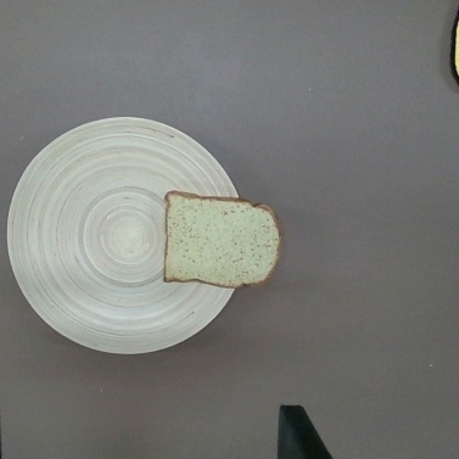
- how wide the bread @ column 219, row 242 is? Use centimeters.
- ~13.9 centimeters
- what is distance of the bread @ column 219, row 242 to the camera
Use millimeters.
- ~574 millimeters
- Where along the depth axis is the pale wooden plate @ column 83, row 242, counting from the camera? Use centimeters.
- ~61.8 centimeters
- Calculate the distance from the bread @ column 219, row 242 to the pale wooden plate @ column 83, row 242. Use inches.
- ~7.1 inches
